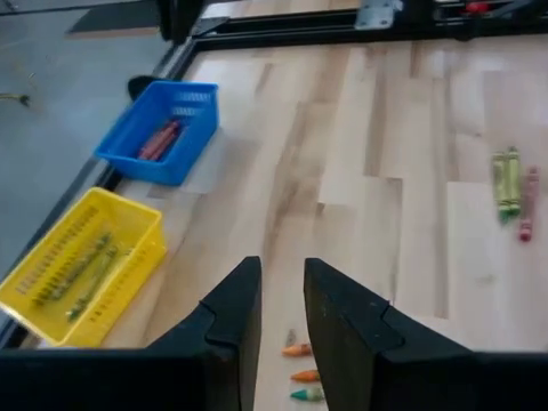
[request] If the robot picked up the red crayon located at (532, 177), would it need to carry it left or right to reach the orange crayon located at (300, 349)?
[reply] Left.
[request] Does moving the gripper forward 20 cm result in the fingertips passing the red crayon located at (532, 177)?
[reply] No.
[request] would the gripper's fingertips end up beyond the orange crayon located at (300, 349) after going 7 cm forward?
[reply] No.
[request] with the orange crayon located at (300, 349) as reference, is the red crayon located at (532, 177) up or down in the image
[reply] Up.
